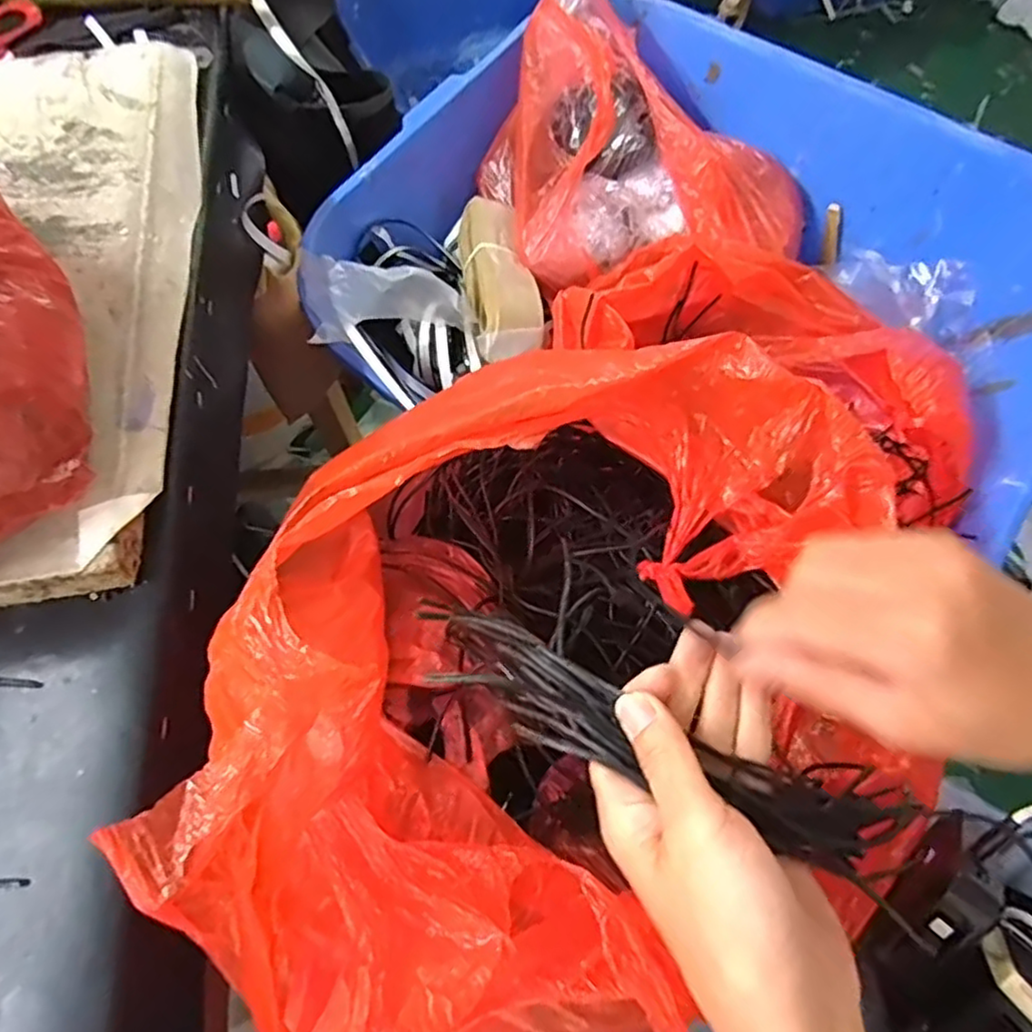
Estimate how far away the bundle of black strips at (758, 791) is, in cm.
26.8
